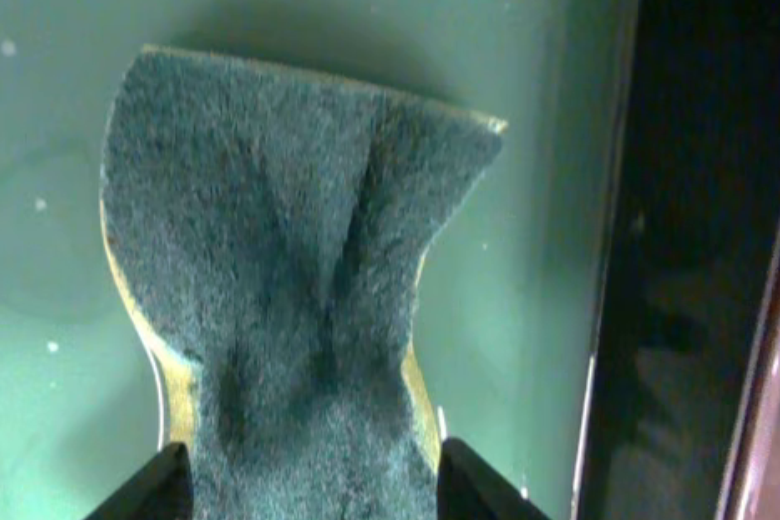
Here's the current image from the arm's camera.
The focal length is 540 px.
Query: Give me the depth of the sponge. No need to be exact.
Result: 10cm
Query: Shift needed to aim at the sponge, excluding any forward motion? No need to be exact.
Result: 0cm left, then 5cm up
